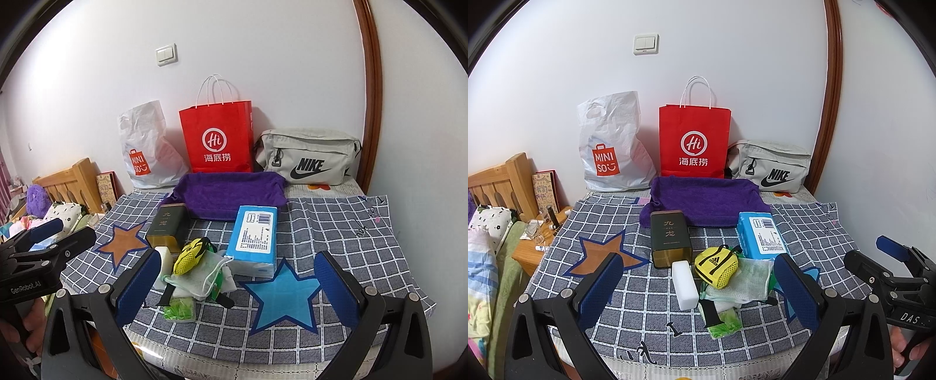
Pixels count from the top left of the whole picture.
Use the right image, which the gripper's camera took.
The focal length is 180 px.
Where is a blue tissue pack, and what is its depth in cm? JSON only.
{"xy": [760, 235], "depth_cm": 37.5}
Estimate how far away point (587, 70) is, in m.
0.443
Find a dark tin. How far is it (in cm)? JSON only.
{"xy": [670, 238], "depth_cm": 34.4}
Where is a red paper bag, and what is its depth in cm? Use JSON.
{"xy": [695, 142], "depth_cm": 55.6}
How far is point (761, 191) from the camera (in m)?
0.653
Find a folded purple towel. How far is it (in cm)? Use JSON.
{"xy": [705, 200], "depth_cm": 56.6}
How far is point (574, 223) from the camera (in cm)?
42.2
